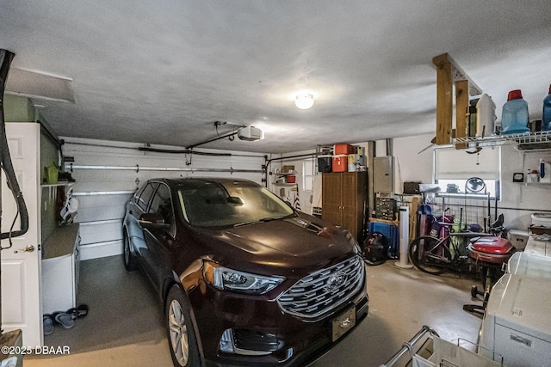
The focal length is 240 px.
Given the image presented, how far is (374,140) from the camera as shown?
5449mm

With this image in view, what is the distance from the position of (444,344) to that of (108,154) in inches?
234

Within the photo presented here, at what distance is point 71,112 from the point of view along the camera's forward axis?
9.55ft

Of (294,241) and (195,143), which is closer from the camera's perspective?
(294,241)

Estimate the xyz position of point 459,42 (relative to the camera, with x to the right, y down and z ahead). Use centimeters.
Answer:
(114, -87, 147)

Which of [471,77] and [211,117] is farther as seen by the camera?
[211,117]

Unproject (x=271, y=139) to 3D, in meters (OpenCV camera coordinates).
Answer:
(-0.08, -0.93, 5.00)

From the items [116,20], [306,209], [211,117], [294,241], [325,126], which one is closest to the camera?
[116,20]

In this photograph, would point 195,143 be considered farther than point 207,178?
Yes

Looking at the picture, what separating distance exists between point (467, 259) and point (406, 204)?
1.40m

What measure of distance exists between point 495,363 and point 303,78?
7.16 ft

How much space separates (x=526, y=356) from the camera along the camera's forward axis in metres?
1.24

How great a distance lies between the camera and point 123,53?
5.15ft

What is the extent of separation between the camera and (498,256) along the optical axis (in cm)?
278

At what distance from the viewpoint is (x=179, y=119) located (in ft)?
10.9

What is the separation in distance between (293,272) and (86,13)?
183 centimetres

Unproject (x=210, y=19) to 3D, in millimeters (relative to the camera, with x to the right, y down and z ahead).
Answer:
(-337, -854, 1231)

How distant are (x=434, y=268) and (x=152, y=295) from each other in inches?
182

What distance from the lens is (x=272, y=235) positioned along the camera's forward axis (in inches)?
78.2

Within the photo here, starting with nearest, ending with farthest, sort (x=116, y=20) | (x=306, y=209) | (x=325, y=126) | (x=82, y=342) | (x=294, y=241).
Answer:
(x=116, y=20), (x=294, y=241), (x=82, y=342), (x=325, y=126), (x=306, y=209)

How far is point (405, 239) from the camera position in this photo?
4.41 meters

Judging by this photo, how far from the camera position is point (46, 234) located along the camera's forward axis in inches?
124

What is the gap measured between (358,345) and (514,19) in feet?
8.64
